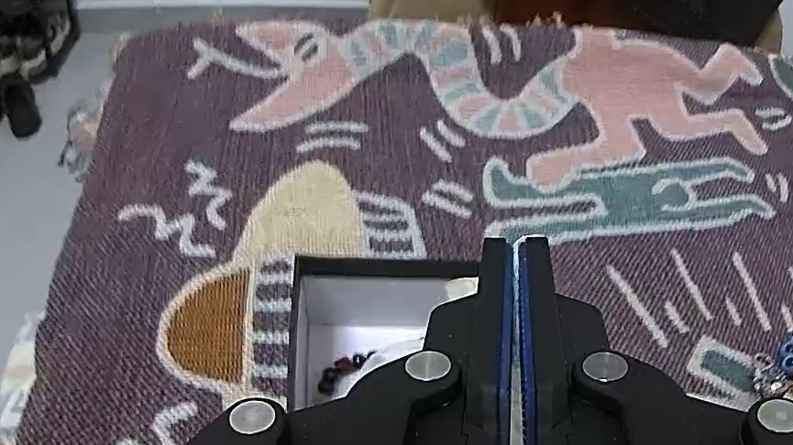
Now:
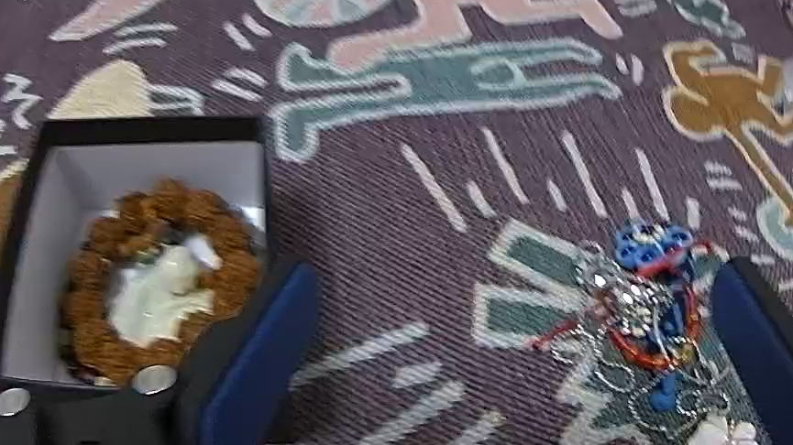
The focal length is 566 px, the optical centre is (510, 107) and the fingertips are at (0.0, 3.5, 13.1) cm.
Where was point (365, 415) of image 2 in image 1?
out of view
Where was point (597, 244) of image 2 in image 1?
[767, 356]
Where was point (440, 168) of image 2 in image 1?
[640, 288]
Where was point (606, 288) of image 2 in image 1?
[777, 393]
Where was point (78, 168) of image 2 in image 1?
[327, 295]
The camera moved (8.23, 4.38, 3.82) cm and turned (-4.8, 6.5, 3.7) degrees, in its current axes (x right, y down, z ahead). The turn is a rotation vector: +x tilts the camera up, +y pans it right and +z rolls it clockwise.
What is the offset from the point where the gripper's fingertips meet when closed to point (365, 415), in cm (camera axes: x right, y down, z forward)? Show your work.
Match in image 1: out of view, so can't triangulate
Estimated depth ≈ 18.6 cm
Right of the camera ≈ -5.5 cm
Down from the camera ≈ 11.6 cm
From the fingertips = (right, down, depth) − fingertips = (-5.5, 11.6, 18.6) − (0.0, 3.5, 13.1) = (-5.5, 8.1, 5.5) cm
Would the fingertips close on that exact spot? no
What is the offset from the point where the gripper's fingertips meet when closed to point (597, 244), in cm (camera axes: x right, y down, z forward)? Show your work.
Match in image 1: (767, 356)
Lens distortion: too large to triangulate
Estimated depth ≈ 27.5 cm
Right of the camera ≈ 4.3 cm
Down from the camera ≈ 6.9 cm
From the fingertips = (right, down, depth) − fingertips = (4.3, 6.9, 27.5) − (0.0, 3.5, 13.1) = (4.3, 3.4, 14.4) cm
Would the fingertips close on that exact spot? no
